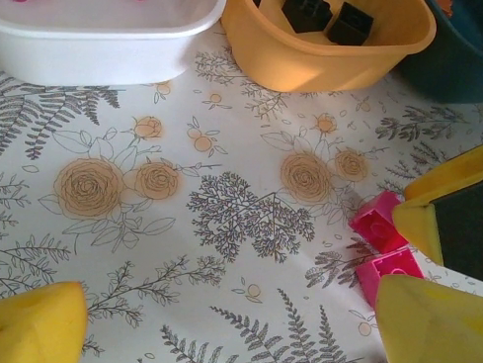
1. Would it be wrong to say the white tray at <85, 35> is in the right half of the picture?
yes
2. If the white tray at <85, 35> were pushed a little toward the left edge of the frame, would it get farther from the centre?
yes
